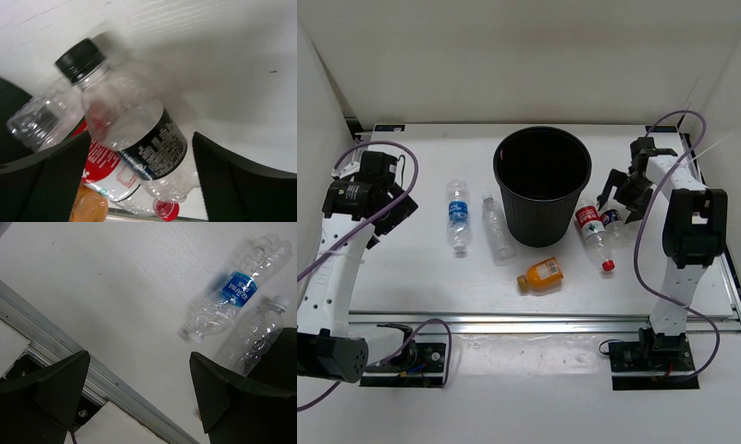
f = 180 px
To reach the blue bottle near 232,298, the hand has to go right.
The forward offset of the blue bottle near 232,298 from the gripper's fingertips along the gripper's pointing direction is 17.2 centimeters.
